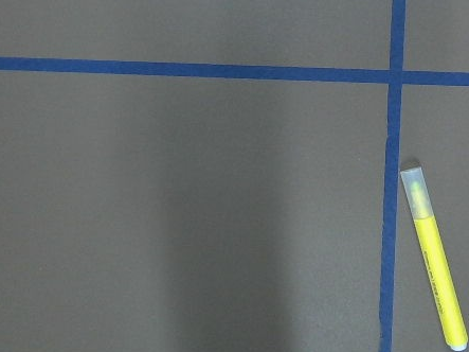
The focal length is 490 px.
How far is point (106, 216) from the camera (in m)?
0.378
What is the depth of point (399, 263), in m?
0.368
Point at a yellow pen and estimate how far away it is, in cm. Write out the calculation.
Position in the image: (412, 177)
Edges: (410, 169), (459, 349)
Apparent size = √((459 − 410)² + (349 − 169)²) = 187 px
Real size ≈ 13.5 cm
Distance = focal length × real size / apparent size = 490 × 13.5 / 187 = 35.4 cm
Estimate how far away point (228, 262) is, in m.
0.374
